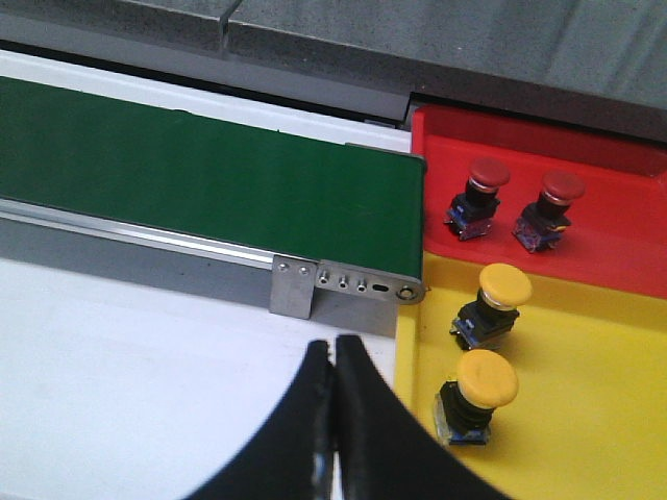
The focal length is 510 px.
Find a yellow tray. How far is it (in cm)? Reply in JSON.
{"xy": [582, 431], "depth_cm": 37.6}
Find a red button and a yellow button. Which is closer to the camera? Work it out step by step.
Red button: at (490, 172), depth ≈ 45.9 cm
Yellow button: at (487, 379), depth ≈ 31.1 cm
Compare the depths: 31.1 < 45.9
Closer: yellow button
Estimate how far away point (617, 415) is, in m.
0.389
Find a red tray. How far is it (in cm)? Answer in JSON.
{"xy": [612, 247], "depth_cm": 52.5}
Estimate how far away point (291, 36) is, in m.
0.573
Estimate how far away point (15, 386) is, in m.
0.351
